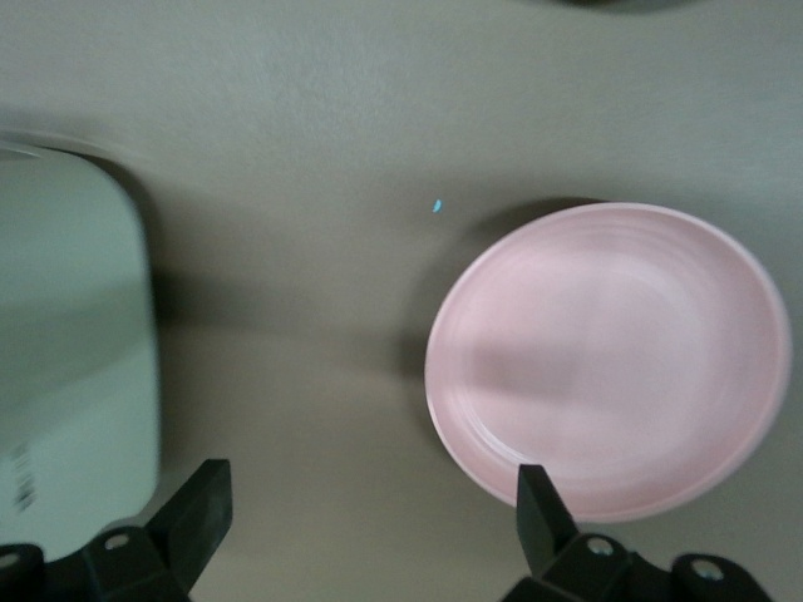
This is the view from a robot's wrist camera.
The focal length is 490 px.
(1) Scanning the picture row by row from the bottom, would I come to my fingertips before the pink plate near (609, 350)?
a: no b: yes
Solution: b
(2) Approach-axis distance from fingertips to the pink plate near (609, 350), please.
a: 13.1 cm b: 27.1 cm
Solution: a
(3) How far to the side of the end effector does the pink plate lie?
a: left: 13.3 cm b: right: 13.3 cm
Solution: b
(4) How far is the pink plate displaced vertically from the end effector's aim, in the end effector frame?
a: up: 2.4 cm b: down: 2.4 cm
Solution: a
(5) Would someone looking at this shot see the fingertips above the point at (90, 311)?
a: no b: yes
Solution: a
